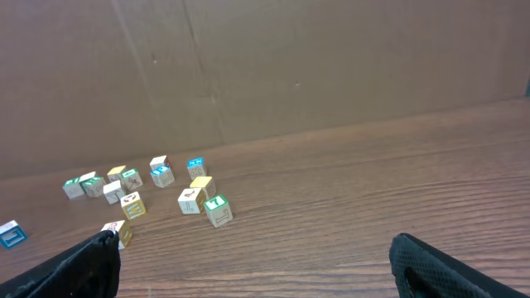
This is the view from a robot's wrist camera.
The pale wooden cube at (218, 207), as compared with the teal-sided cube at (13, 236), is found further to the right in the image.
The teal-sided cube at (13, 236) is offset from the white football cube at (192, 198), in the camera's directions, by 30.9 cm left, 7.0 cm down and 3.1 cm forward.
